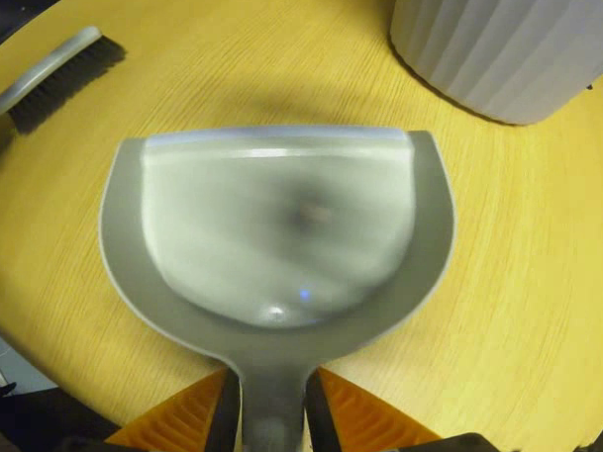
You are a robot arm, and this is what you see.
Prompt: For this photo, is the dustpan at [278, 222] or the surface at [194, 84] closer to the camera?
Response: dustpan at [278, 222]

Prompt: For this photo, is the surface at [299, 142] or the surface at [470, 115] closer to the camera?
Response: surface at [299, 142]

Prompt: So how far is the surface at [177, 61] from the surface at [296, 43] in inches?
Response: 4.5

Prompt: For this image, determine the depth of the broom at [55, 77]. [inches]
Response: 8.0

